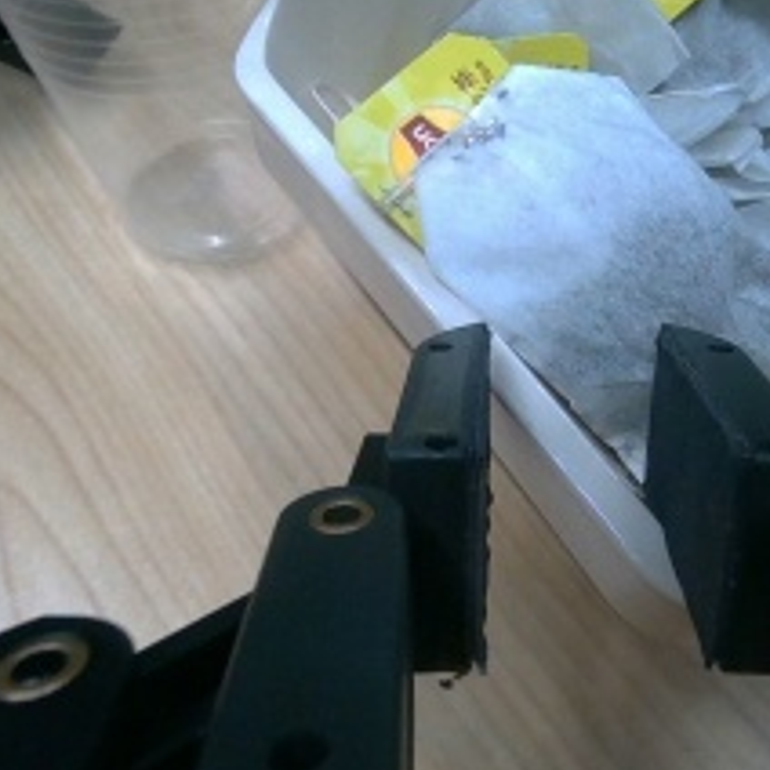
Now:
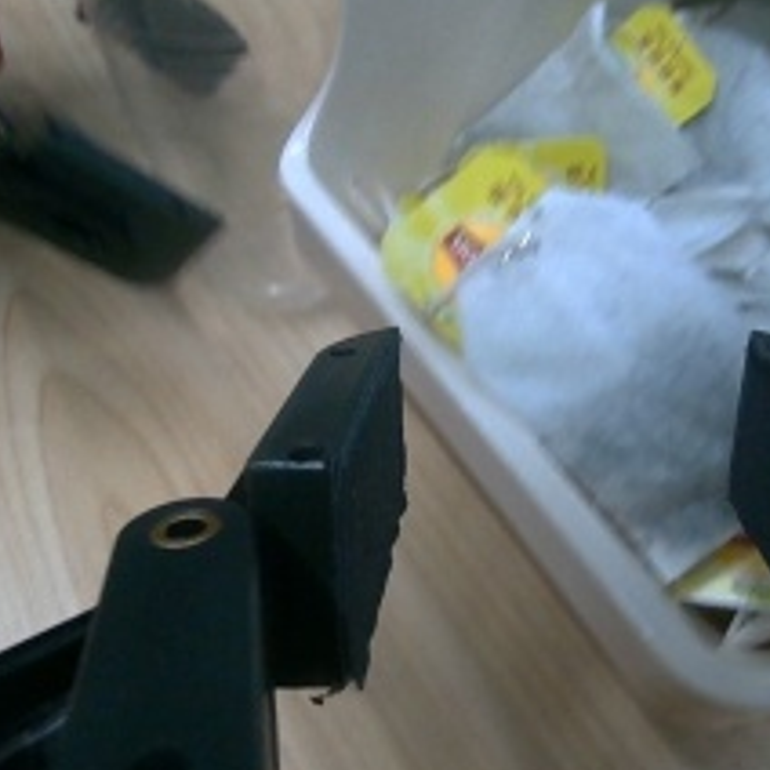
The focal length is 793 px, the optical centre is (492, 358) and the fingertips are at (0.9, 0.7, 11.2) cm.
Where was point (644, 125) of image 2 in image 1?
[629, 15]
